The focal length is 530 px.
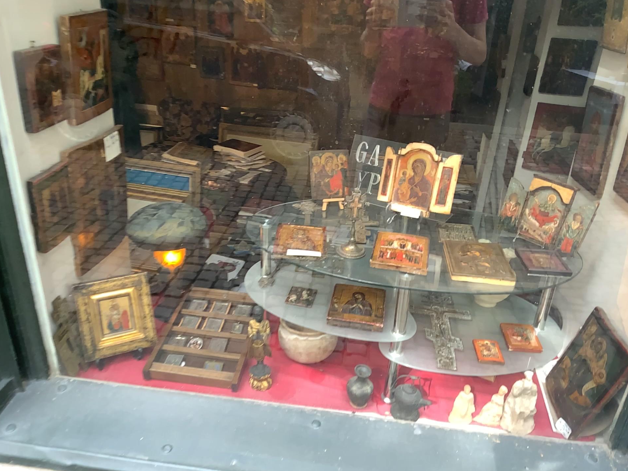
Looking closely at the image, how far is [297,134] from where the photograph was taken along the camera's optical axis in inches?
41.2

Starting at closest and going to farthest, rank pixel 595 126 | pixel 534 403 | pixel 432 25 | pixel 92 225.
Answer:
pixel 432 25
pixel 595 126
pixel 534 403
pixel 92 225

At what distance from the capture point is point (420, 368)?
1414mm

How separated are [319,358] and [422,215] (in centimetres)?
59

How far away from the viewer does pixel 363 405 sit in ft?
4.52

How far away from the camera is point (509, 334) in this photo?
1.41 m

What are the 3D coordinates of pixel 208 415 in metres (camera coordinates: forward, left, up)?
(1.31, 0.26, -0.45)

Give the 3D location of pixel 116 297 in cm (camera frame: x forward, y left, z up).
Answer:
(149, 56, -17)

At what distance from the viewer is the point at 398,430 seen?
130cm

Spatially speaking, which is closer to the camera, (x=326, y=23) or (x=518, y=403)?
(x=326, y=23)

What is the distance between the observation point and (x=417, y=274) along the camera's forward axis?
1.23 m

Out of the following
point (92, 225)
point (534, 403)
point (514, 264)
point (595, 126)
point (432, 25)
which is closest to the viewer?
point (432, 25)

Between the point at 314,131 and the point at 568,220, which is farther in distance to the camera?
the point at 568,220

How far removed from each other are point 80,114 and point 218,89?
53 cm

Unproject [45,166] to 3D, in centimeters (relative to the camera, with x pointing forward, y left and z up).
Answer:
(127, 65, 17)

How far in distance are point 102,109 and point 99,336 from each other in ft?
2.07

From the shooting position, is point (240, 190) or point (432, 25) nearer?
point (432, 25)

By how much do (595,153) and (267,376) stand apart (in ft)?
3.16

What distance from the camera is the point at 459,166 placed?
1065 millimetres

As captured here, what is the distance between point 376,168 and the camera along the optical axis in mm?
1081

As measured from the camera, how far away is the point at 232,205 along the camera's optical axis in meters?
1.14

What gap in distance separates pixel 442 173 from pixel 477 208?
0.10 m

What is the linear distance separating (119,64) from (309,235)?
2.03ft
